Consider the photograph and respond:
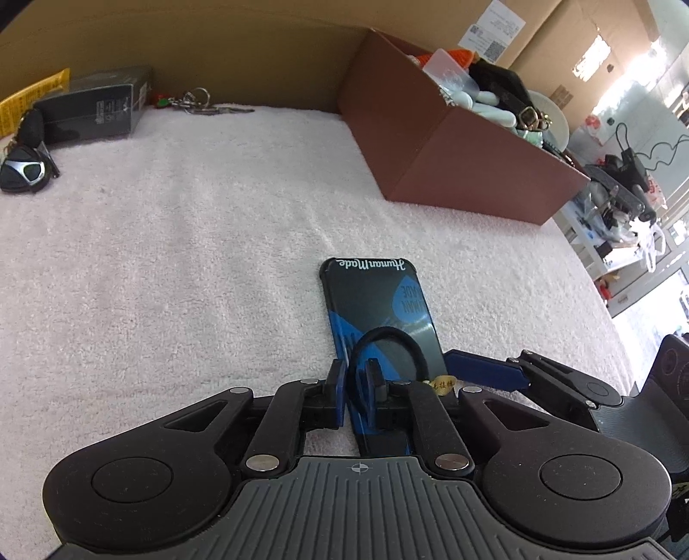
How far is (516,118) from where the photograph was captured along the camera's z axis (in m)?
0.228

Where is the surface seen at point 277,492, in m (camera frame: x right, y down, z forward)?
(-0.015, 0.038, 0.050)

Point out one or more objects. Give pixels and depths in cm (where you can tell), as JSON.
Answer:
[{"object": "black box", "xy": [95, 108]}, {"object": "brown box", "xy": [452, 160], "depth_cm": 24.5}, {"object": "car key fob", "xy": [24, 172]}, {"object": "yellow packet", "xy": [26, 99]}, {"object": "black hair tie", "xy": [390, 345]}]

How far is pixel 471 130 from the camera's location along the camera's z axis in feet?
0.713

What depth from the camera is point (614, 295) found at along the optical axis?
5.834ft

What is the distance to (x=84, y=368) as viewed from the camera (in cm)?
11.4

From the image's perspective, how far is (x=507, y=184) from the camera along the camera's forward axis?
0.296 meters

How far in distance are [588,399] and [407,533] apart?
0.565 ft

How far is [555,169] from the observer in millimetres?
290

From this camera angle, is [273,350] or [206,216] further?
[206,216]

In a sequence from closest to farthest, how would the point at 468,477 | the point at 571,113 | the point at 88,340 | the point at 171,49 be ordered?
the point at 468,477 → the point at 88,340 → the point at 171,49 → the point at 571,113

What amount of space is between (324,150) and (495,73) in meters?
0.184

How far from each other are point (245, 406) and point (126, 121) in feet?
0.803

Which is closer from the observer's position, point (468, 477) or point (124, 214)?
point (468, 477)

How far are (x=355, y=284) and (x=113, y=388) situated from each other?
15.2 cm

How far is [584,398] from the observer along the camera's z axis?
14.8 cm

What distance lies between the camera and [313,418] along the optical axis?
0.088 metres

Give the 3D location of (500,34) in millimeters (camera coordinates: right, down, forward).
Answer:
(198, -346, 301)
